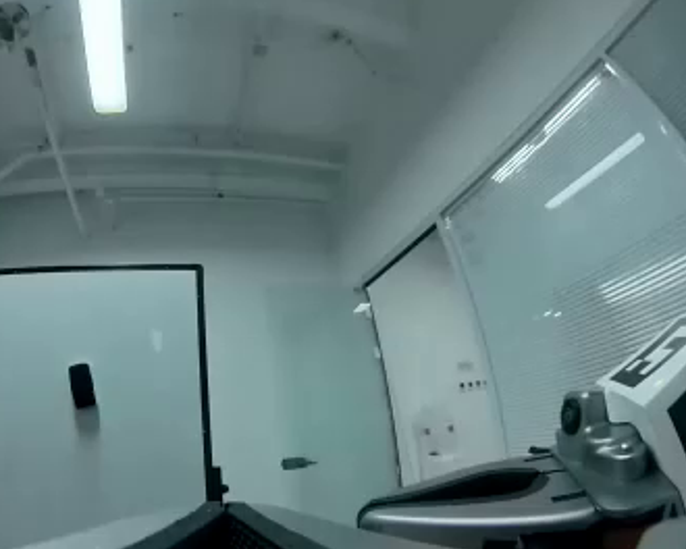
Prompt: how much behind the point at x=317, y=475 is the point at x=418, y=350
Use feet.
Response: approximately 1.2 feet

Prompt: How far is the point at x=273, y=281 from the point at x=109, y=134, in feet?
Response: approximately 5.8 feet

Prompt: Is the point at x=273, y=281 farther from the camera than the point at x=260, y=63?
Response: yes

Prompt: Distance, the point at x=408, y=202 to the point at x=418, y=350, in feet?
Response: approximately 3.3 feet

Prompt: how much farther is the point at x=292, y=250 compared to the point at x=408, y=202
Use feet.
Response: approximately 1.3 feet

